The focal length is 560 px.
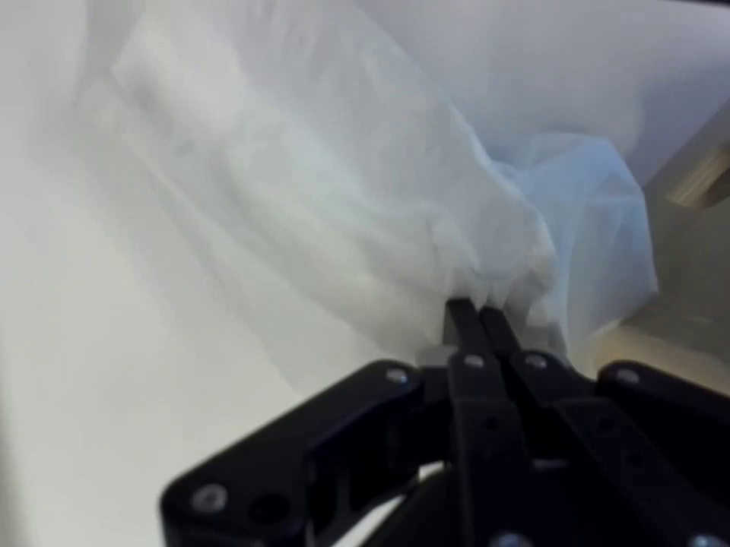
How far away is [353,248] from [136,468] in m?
0.11

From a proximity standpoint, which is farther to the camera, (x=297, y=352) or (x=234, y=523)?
(x=297, y=352)

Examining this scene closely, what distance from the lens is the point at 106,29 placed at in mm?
180

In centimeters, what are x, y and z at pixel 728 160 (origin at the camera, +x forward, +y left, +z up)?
(20.1, -13.1, 4.1)

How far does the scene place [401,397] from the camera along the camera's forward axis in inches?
4.48

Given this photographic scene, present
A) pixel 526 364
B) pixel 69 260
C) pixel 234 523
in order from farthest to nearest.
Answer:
pixel 69 260, pixel 526 364, pixel 234 523

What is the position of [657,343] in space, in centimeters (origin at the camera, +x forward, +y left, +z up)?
(15.9, -8.4, -2.0)

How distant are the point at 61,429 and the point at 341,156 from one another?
0.446ft

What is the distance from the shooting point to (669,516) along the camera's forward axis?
73mm

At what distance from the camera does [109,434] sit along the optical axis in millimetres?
197

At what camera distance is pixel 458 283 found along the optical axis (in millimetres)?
161

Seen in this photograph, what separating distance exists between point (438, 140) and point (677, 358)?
90 mm

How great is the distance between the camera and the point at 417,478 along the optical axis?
124 millimetres

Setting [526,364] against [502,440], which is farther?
[526,364]

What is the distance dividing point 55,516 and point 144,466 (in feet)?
0.11

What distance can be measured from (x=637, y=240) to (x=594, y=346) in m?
0.04

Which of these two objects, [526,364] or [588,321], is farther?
[588,321]

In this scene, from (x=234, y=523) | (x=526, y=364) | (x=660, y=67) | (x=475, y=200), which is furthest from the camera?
(x=660, y=67)

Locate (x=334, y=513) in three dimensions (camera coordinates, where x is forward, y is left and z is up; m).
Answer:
(0.103, 0.006, -0.044)

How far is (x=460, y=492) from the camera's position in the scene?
78mm

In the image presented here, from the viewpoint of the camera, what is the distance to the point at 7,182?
0.18 metres

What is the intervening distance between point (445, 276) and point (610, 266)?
5.1 centimetres

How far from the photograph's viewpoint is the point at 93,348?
0.635ft
